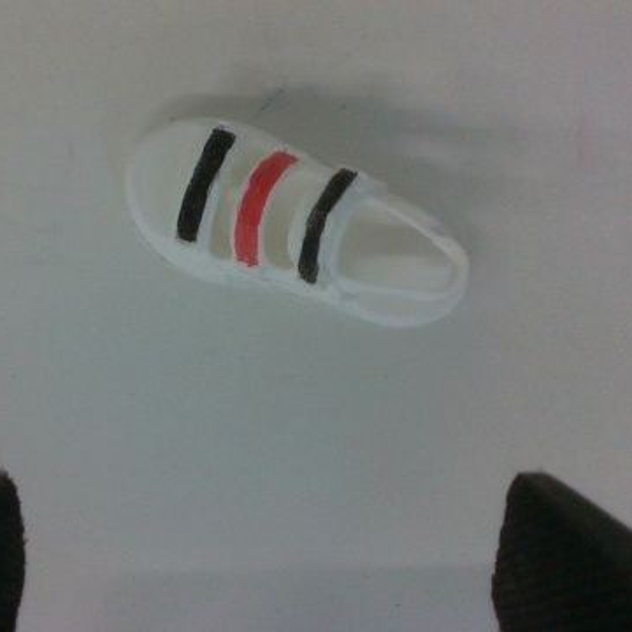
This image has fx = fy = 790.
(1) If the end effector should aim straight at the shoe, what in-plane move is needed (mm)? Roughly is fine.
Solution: 17 millimeters right and 14 millimeters up
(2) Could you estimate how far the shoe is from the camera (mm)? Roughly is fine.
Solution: ~256 millimeters
